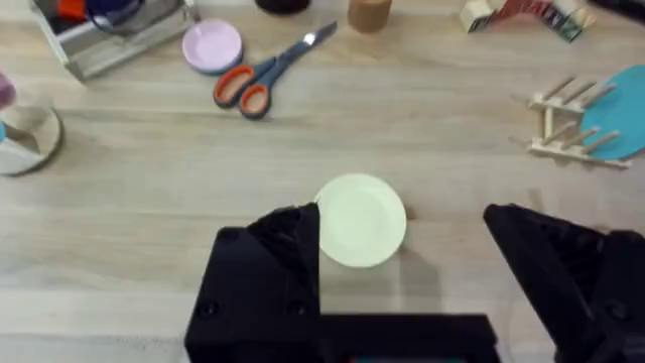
Q1. Between the scissors at (270, 75) and the spot at pixel (372, 300), what's the distance? Answer in centimetres.
A1. 31.8 centimeters

Q2. Between the spot at pixel (431, 37) and the spot at pixel (538, 189), what's the distance? Answer in centimetres.
A2. 25.9 centimeters

Q3. Between the spot at pixel (294, 62) and the spot at pixel (417, 218), what's the distance? Answer in centimetres.
A3. 27.3 centimeters

Q4. Between the spot at pixel (382, 65) and the spot at pixel (27, 296), what's the distance? Answer in centimetres.
A4. 52.0 centimeters

Q5. What's the depth of the scissors at (270, 75) in this frame? Answer in centimetres.
A5. 49.7 centimeters

Q6. Answer this for the image: the spot at pixel (431, 37) closer to the camera than the spot at pixel (538, 189)?
A6. No

